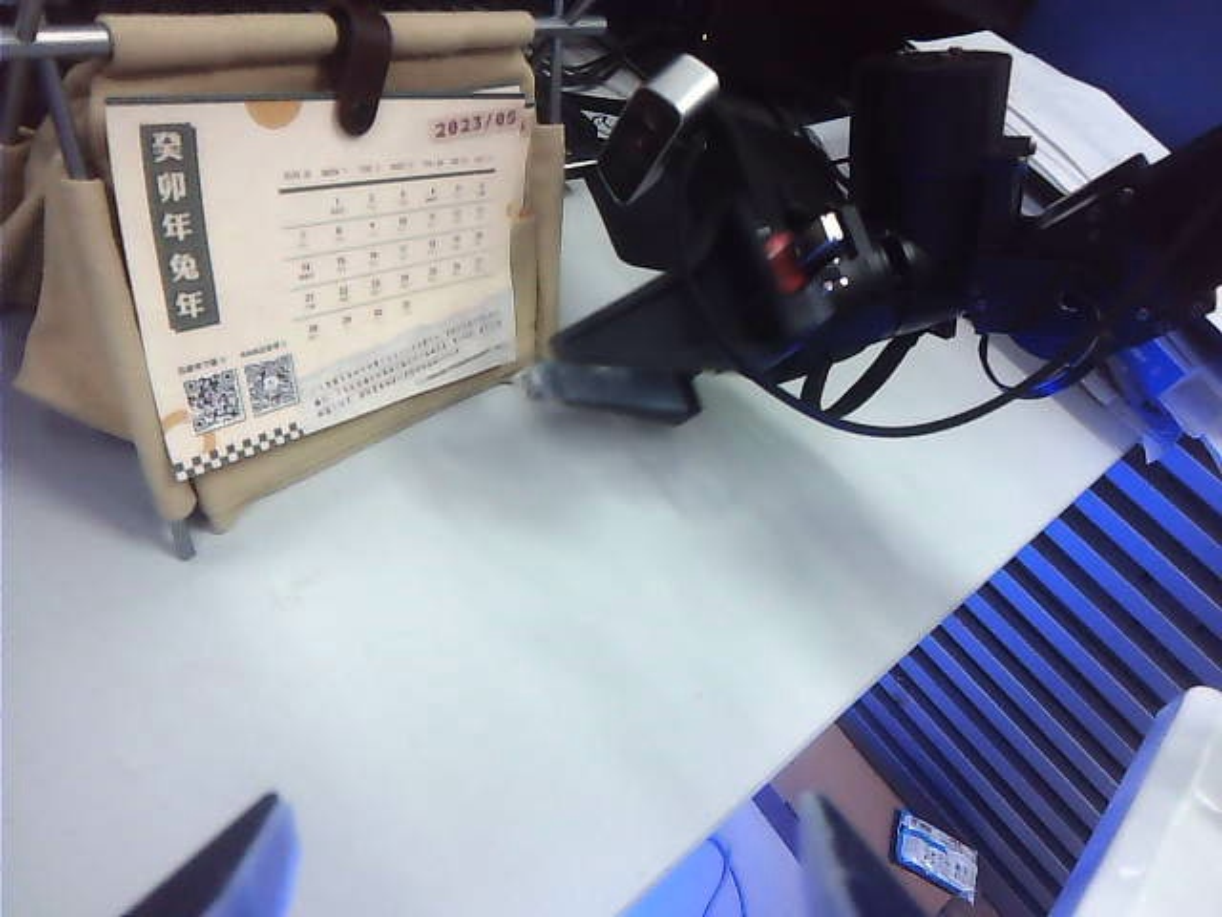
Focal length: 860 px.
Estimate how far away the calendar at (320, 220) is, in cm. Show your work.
Actual size ≈ 11.2 cm
Opposite edges: (318, 96), (325, 426)
Apparent size = √((325 − 318)² + (426 − 96)²) = 330 px
Distance = focal length × actual size ÷ apparent size = 860 × 11.2 ÷ 330 = 29.2 cm
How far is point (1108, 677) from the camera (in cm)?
100.6
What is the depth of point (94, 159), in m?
0.237
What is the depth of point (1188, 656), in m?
0.937
